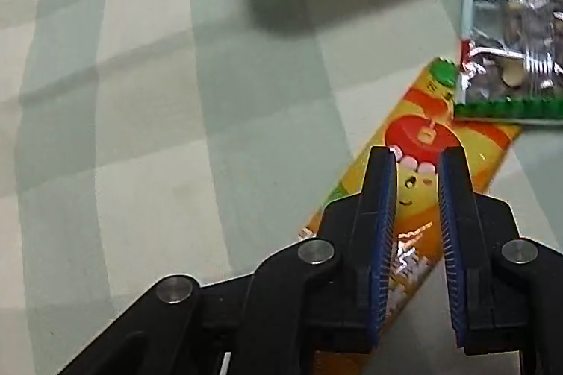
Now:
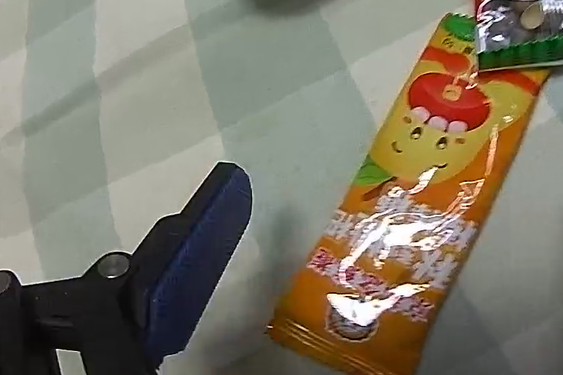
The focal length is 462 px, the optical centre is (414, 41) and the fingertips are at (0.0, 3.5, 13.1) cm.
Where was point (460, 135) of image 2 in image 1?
[428, 177]
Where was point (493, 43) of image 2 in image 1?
[472, 95]
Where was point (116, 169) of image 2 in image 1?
[104, 155]
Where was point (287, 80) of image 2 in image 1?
[277, 98]
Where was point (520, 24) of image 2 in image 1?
[501, 80]
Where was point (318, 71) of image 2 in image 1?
[306, 95]
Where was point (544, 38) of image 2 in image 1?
[521, 97]
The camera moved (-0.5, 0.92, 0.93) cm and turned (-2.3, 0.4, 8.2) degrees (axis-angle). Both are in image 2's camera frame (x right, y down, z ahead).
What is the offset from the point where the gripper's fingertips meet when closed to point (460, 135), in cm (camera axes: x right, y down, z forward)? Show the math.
In image 1: (428, 177)
Lens distortion: too large to triangulate
Estimated depth ≈ 14.9 cm
Right of the camera = (x - centre x) × depth / focal length = (460 - 414) × 14.9 / 462 = 1.5 cm
Down from the camera = (y - centre y) × depth / focal length = (135 - 41) × 14.9 / 462 = 3.0 cm
From the fingertips = (right, down, depth) - fingertips = (1.5, 3.0, 14.9) - (0.0, 3.5, 13.1) = (1.5, -0.5, 1.8) cm
If I closed now, would that point be between the fingertips? no
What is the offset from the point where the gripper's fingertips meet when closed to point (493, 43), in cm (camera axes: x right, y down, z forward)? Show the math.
In image 1: (472, 95)
Lens distortion: small
Without the rotation = (472, 95) rotated by (2.3, -0.4, -8.2) degrees = (474, 68)
Shift in y = 68 - 43 = 25 px
Pixels from centre = 68 - 41 = 27 px
Depth = (focal length × move down - pixels from centre × move ahead) / shift = (462 × 0.92 - 27 × 0.93) / 25 = (425.04 - 25.11) / 25 = 399.93 / 25 = 16.0 cm
Right of the camera = (x - centre x) × depth / focal length = (493 - 414) × 16.0 / 462 = 2.7 cm
Down from the camera = (y - centre y) × depth / focal length = (43 - 41) × 16.0 / 462 = 0.1 cm
From the fingertips = (right, down, depth) - fingertips = (2.7, 0.1, 16.0) - (0.0, 3.5, 13.1) = (2.7, -3.4, 2.9) cm
If I closed now, would that point be between the fingertips? no
